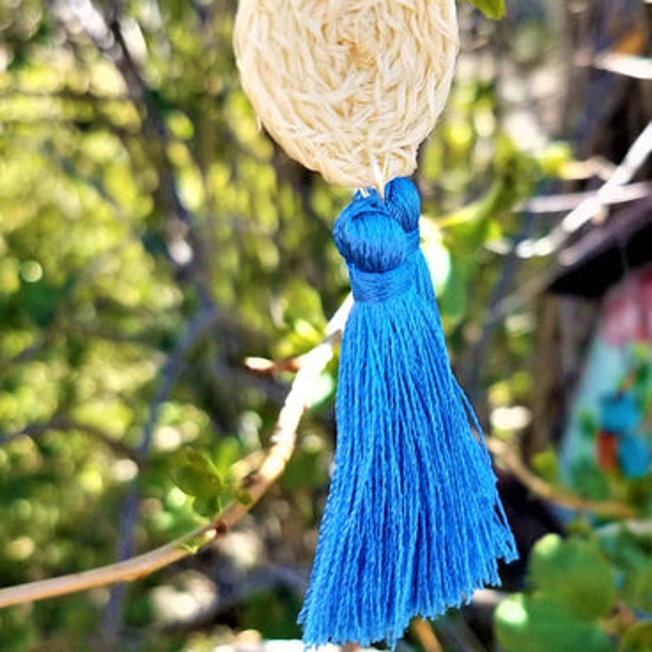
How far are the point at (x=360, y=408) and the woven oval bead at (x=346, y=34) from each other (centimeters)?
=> 4.5
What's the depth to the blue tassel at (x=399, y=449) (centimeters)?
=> 21.1
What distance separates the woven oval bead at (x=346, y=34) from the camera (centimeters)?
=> 19.0
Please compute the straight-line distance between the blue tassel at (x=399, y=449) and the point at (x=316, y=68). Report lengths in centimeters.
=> 4.7
